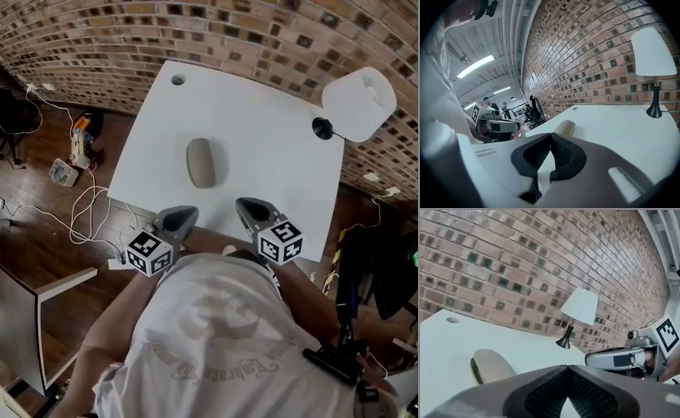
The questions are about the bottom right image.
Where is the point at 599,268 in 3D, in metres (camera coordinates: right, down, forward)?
(0.370, -0.341, 0.749)

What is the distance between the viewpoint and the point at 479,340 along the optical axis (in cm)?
39.7

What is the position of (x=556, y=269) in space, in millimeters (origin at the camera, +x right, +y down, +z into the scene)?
(37, -264, 630)

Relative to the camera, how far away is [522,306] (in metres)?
0.618

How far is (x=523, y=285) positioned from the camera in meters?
0.587

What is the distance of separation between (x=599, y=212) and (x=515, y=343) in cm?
105.9

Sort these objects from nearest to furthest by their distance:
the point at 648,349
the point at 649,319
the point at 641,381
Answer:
the point at 641,381 → the point at 648,349 → the point at 649,319

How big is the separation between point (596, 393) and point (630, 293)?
50.00 inches

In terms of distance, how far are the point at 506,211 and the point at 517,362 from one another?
70.3cm

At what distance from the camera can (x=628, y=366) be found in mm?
154

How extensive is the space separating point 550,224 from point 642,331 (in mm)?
683

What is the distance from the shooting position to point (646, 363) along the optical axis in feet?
0.500

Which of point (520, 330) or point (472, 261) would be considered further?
point (520, 330)

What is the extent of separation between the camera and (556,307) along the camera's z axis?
0.700 meters

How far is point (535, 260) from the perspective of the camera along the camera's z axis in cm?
56.9

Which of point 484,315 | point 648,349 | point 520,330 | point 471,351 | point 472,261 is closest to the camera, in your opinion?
point 648,349

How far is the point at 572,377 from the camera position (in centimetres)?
9.3

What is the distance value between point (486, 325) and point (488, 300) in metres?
0.126

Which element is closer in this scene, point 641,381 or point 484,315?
point 641,381

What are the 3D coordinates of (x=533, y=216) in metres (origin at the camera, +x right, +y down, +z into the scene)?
(-0.103, -0.530, 0.487)

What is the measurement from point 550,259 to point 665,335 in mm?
617

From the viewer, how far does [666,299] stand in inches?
66.78

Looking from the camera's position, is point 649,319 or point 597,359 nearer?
point 597,359
